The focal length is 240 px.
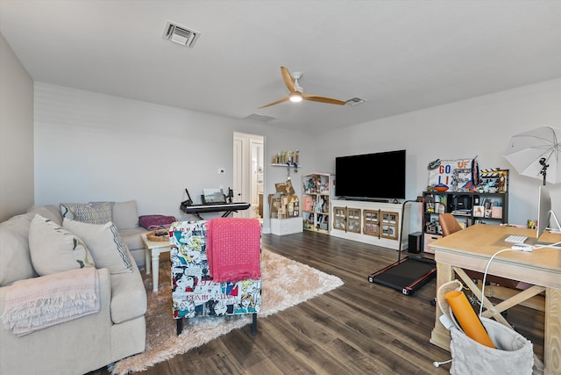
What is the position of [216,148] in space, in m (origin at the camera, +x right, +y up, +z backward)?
(-1.29, 0.78, -4.91)

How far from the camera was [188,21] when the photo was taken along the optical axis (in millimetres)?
2027

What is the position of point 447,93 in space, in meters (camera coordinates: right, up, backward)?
(2.50, 1.41, -3.62)

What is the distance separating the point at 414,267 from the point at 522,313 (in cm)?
117

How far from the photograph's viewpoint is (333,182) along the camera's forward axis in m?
5.86

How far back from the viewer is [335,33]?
2168 mm

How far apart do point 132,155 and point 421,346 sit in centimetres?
444

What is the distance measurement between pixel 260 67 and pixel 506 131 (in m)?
3.67

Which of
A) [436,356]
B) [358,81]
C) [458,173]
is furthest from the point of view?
[458,173]

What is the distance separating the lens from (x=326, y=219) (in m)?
5.79

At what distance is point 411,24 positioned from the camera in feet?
6.68

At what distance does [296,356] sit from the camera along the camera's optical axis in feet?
5.55

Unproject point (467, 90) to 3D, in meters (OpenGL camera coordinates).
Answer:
(2.72, 1.40, -3.51)

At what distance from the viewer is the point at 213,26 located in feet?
6.85

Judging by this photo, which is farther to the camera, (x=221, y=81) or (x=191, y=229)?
(x=221, y=81)

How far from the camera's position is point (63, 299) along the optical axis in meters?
1.36

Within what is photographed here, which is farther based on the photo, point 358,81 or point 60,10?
point 358,81

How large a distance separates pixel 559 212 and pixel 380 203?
7.45 ft

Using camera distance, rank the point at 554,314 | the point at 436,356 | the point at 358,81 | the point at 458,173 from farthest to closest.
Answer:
1. the point at 458,173
2. the point at 358,81
3. the point at 436,356
4. the point at 554,314

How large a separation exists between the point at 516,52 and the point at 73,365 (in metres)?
4.51

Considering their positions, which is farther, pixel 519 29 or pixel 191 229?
pixel 519 29

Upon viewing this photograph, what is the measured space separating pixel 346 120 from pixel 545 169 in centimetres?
317

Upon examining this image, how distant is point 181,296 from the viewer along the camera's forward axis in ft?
5.92
